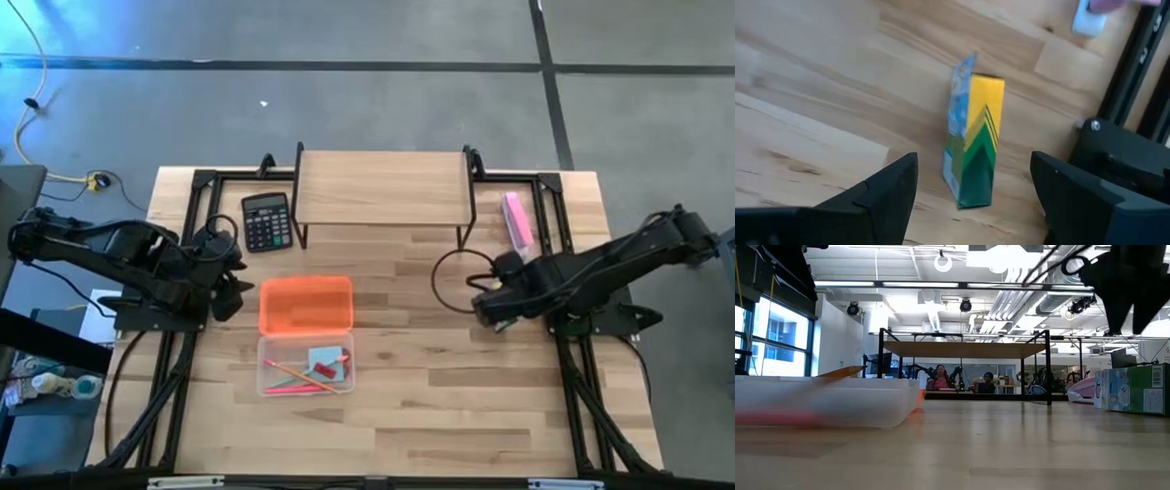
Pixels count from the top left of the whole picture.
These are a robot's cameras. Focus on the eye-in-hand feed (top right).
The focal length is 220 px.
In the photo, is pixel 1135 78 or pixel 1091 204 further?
pixel 1135 78

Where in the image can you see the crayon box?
(973, 151)

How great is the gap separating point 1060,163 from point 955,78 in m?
0.143

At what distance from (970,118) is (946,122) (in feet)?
0.264

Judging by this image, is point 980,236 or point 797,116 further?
point 980,236

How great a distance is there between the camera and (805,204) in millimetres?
228

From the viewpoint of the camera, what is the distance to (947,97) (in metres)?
0.233

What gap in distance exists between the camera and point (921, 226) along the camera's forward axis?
0.241 metres

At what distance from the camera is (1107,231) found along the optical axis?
6.0 cm

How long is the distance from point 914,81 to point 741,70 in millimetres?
167

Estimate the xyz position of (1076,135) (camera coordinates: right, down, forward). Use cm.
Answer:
(13.5, 1.4, 24.9)

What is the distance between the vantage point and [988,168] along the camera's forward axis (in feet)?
0.530

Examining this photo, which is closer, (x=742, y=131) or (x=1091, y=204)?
(x=1091, y=204)

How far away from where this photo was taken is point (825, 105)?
8.79 inches

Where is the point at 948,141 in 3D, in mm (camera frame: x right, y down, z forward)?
(-9, 18, 224)

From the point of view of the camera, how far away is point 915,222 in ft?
0.786

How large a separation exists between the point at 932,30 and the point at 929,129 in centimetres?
10.1

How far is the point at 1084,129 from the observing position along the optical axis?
0.743 ft
